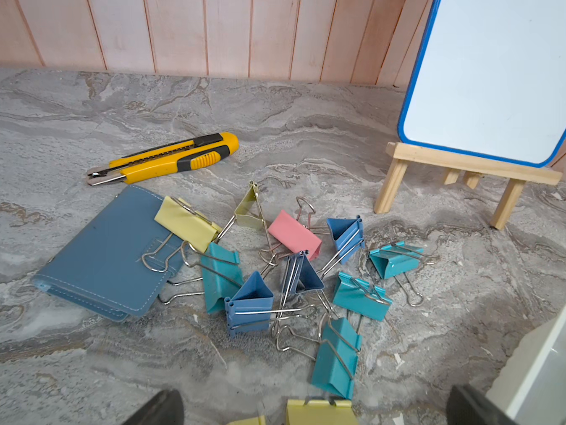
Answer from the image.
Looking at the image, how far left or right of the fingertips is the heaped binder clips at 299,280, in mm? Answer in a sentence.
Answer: Seen from the wrist camera, the heaped binder clips at 299,280 is offset from the fingertips by 13 mm left.
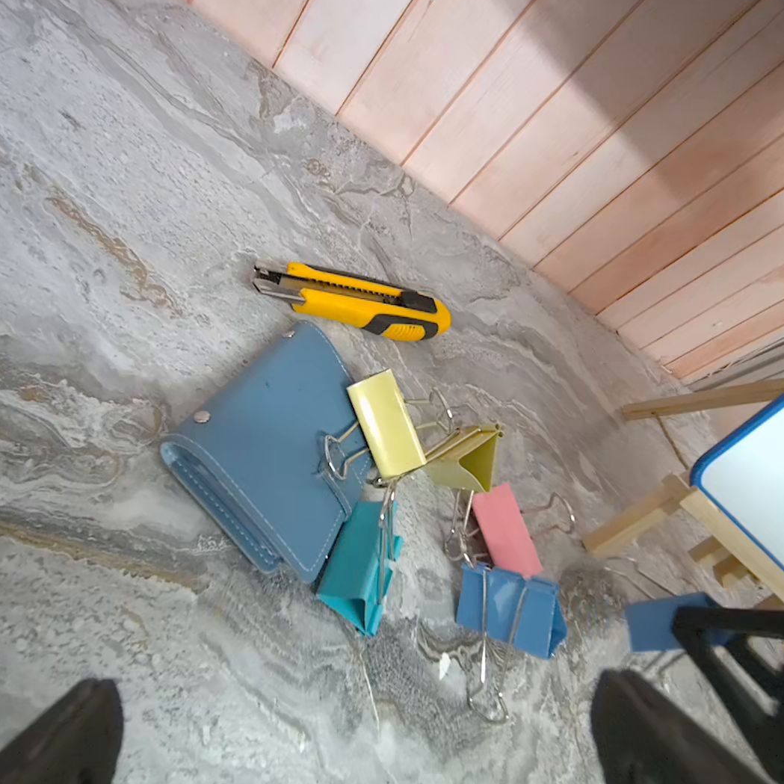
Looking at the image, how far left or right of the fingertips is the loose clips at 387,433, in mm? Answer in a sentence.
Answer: Seen from the wrist camera, the loose clips at 387,433 is offset from the fingertips by 15 mm right.
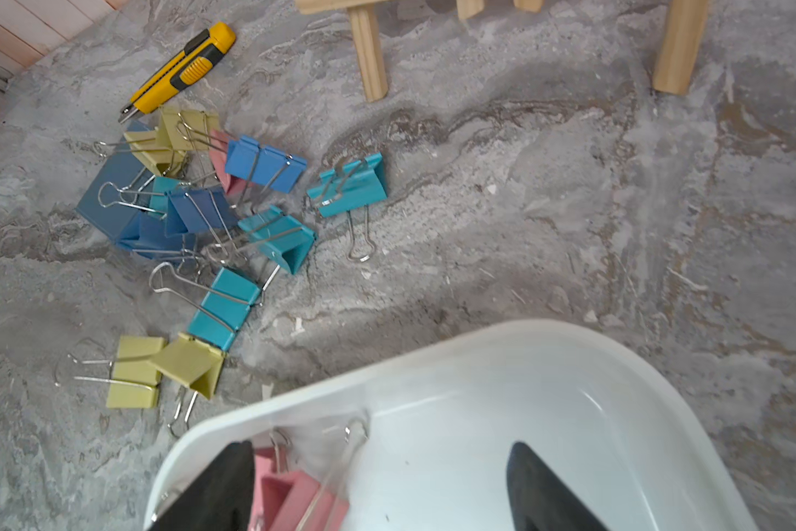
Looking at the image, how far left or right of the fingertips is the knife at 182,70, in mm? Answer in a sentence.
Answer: Seen from the wrist camera, the knife at 182,70 is offset from the fingertips by 208 mm left.
